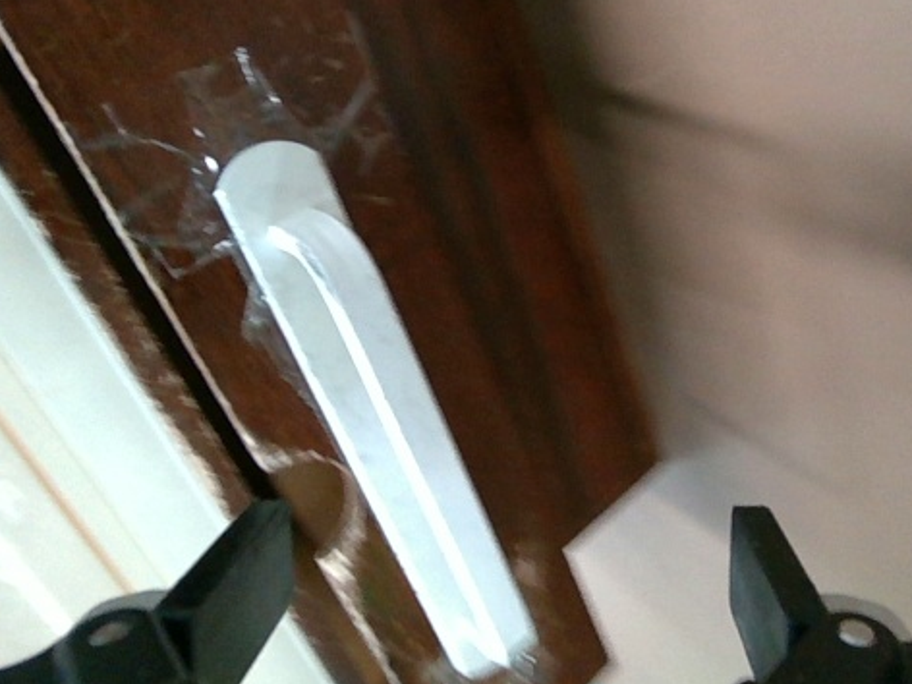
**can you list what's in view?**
a white handle, dark brown wood, clear tape, a pale wall, two gripper fingers

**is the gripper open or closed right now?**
it's open

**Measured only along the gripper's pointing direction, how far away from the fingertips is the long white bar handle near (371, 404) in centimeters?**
9.1 cm.

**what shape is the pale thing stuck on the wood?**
long and narrow, with a rounded end

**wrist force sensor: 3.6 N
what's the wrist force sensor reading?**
the wrist force sensor reads 3.6 N.

